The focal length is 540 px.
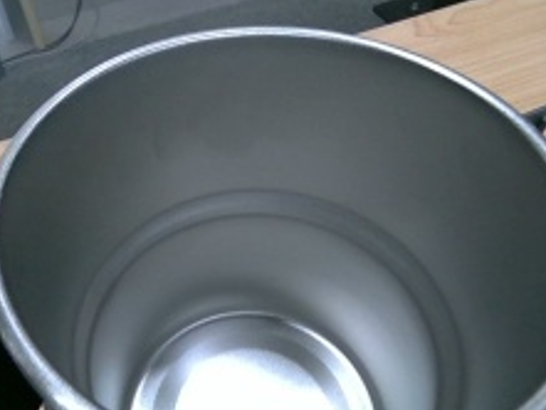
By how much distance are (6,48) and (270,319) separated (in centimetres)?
159.6

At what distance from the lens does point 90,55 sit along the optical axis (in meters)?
1.45

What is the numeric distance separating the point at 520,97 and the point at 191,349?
312 mm

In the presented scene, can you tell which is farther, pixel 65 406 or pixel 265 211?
pixel 265 211

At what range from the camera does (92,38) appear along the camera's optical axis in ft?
4.91

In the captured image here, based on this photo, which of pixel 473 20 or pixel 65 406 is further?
pixel 473 20

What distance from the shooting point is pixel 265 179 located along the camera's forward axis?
0.360 feet

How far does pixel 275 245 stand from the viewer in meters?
0.12

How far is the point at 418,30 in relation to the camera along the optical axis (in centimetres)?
40.9

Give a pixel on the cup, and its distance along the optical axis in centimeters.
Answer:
(280, 309), 12.9 centimeters

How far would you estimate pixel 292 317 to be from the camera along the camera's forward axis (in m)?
0.13

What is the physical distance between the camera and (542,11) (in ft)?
1.41

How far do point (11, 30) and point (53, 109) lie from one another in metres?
1.68

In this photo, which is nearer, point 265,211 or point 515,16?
point 265,211

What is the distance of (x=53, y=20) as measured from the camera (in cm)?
150.2

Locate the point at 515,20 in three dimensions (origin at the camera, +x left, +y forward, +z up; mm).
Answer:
(-174, 419, 133)

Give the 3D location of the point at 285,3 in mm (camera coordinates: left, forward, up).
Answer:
(-30, 1630, 592)

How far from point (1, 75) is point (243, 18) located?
0.69 meters
